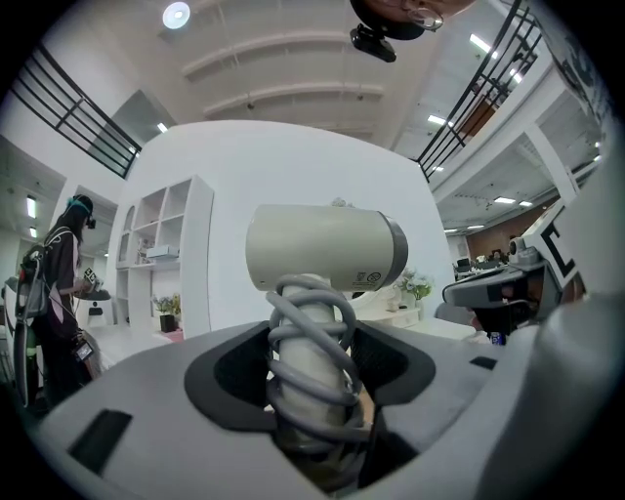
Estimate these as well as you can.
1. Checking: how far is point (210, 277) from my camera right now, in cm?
Depth: 90.9 cm.
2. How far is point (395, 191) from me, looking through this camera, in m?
Around 1.022 m.
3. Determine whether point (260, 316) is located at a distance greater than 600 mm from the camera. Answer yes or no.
yes
